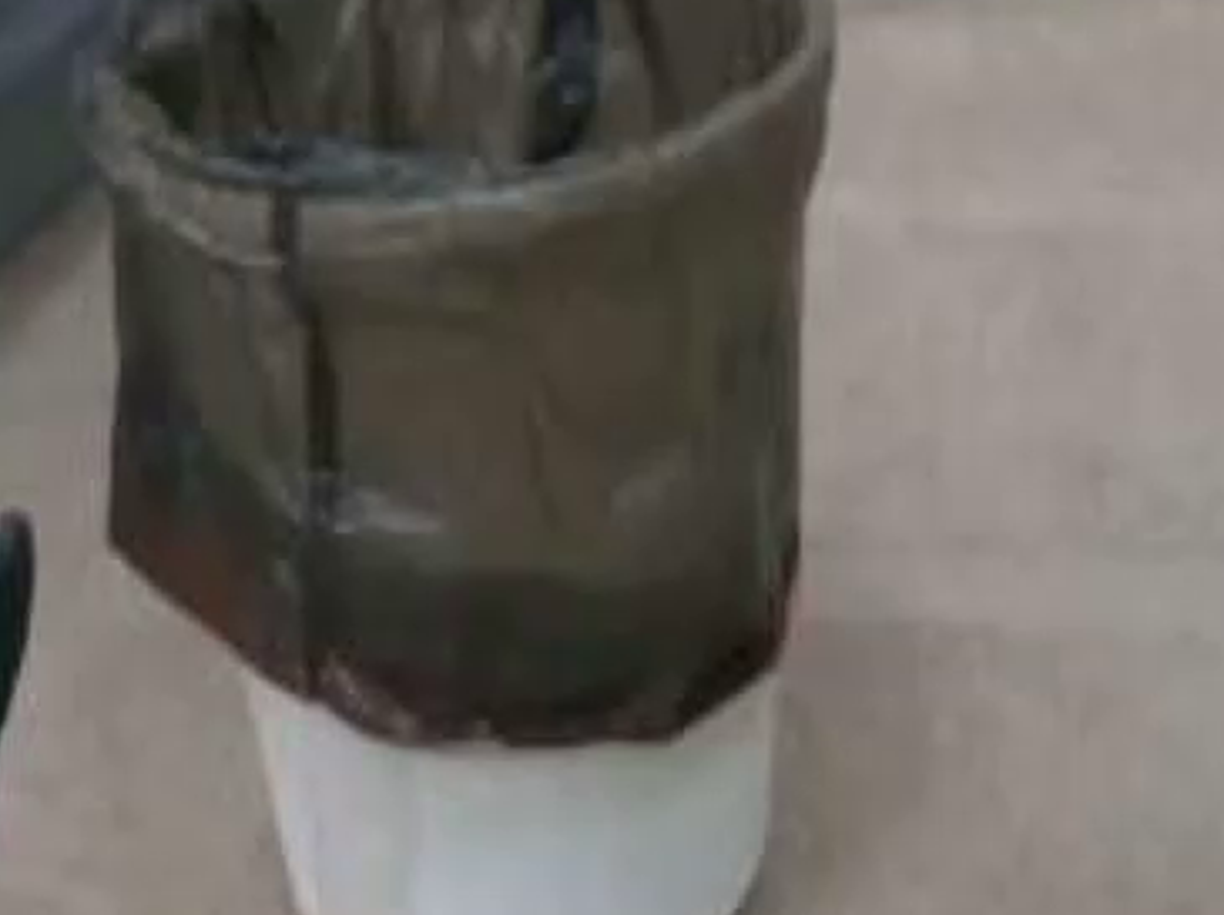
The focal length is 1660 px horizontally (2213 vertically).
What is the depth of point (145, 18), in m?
0.57
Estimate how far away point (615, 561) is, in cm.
49.9
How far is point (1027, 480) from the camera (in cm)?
82.8
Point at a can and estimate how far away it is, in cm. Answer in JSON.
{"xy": [467, 434], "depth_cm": 47.1}
